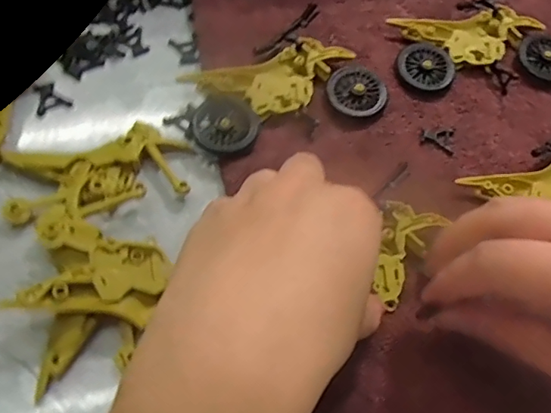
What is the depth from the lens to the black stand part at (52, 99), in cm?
30.6
